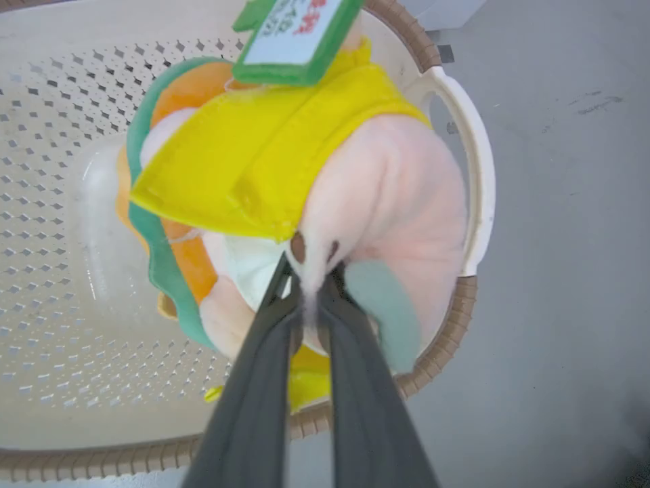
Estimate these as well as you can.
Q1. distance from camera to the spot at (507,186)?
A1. Roughly 36.5 cm from the viewpoint.

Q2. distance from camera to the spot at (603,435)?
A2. Roughly 35.9 cm from the viewpoint.

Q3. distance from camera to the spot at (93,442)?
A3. Roughly 14.4 cm from the viewpoint.

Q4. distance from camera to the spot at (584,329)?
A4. Roughly 36.5 cm from the viewpoint.

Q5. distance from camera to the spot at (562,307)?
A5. Roughly 36.4 cm from the viewpoint.

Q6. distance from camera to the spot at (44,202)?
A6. Roughly 24.1 cm from the viewpoint.

